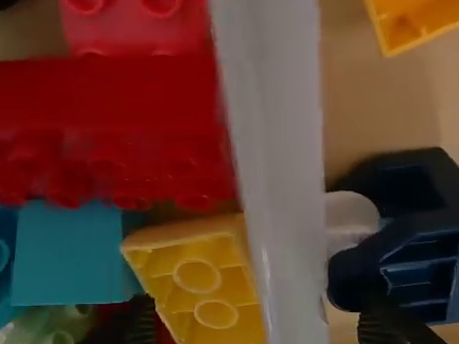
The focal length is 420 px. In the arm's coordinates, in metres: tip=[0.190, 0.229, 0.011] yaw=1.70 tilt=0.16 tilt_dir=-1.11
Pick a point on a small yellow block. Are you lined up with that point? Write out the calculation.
Small yellow block: at (200, 281)
Going straight down, the gripper lands at: (259, 310)
Error right in the image ≈ -0.018 m
Error up in the image ≈ -0.003 m
Image right, in the arm's axes = (cos(yaw), sin(yaw)) = (cos(1.70), sin(1.70)) = (-0.129, 0.992)
Image up, in the arm's axes = (-sin(yaw), cos(yaw)) = (-0.992, -0.129)
Move = error right × image right + error up × image up = -0.018 × (-0.129, 0.992) + (-0.003) × (-0.992, -0.129) = (0.005, -0.017) m
New position = tip + move = (0.190, 0.229) + (0.005, -0.017) = (0.195, 0.212) m
Length of the move = √(0.005² + (-0.017)²) = 0.018 m
Lined up (within 0.02 m)? 0.018 < 0.02, so yes
